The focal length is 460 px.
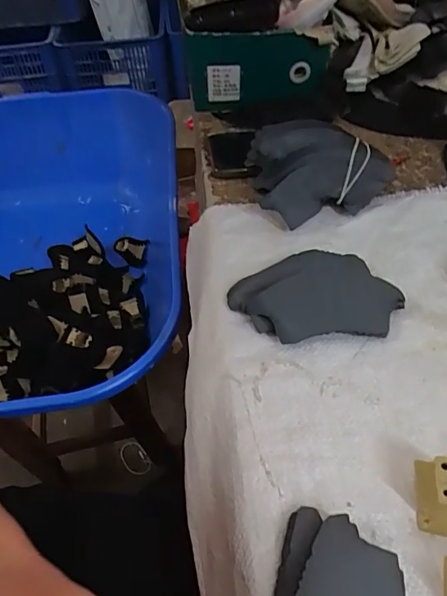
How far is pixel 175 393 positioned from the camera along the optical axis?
1092mm

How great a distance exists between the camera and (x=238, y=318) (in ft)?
1.265

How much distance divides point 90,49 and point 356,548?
186.6 centimetres

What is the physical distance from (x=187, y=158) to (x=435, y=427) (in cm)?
96.3

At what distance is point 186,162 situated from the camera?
114.6 cm

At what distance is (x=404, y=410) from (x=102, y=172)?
0.732 m

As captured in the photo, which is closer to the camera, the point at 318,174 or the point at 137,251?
the point at 318,174

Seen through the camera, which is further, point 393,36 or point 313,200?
point 393,36

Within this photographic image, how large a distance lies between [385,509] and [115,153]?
0.754m

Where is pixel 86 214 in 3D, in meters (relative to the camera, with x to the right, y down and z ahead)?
(-0.266, -0.163, 0.888)

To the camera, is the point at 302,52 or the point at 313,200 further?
the point at 302,52

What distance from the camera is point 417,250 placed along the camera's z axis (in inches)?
17.08

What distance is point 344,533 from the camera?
10.46 inches

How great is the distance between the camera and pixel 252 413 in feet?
1.094

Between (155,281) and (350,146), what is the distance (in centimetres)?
38.6

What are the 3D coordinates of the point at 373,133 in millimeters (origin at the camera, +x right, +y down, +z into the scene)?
(187, -204, 568)

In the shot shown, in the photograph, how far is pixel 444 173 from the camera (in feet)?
1.699

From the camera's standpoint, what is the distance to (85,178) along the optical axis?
0.887 metres

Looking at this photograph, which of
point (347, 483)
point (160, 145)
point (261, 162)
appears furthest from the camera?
point (160, 145)

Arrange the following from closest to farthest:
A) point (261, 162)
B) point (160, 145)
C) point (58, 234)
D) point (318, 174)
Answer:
point (318, 174) < point (261, 162) < point (160, 145) < point (58, 234)

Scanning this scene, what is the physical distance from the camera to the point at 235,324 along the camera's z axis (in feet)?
1.263

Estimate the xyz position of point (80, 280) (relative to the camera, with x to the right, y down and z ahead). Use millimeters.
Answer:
(-210, -26, 673)

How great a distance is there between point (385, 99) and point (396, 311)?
1.167 feet
